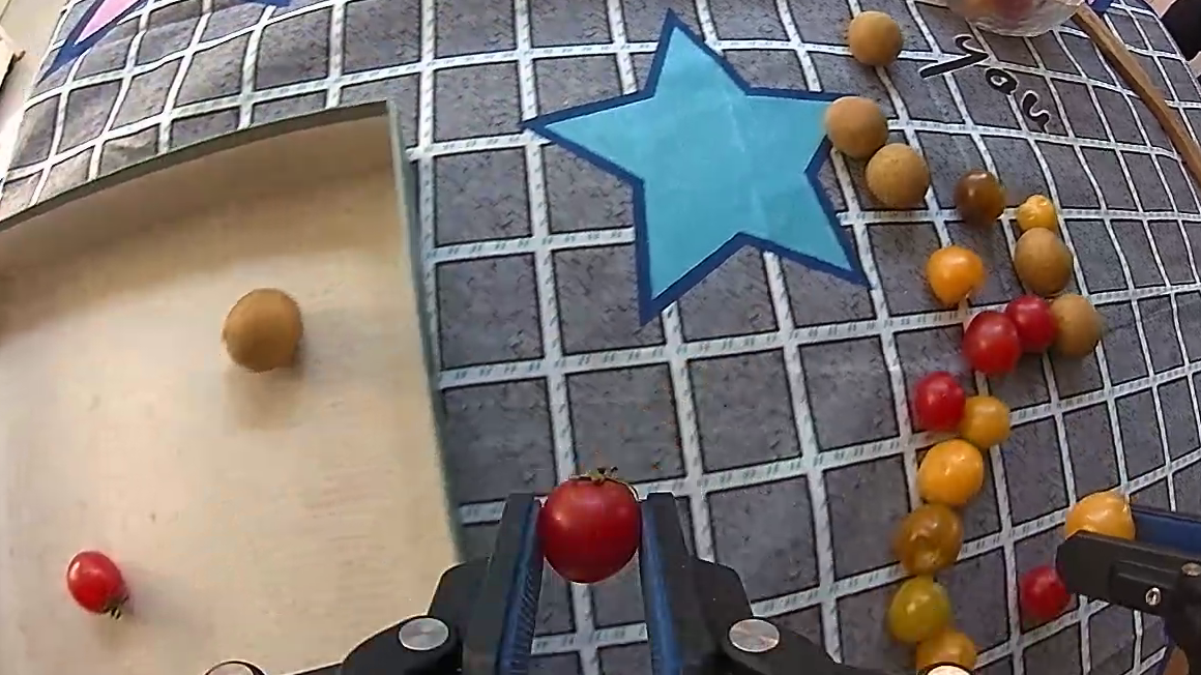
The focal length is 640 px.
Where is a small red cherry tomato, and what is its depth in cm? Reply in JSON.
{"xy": [587, 529], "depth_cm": 11.3}
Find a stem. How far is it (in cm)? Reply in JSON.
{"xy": [114, 610], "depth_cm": 16.0}
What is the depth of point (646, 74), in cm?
24.0
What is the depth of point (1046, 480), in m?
0.20
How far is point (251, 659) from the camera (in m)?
0.17
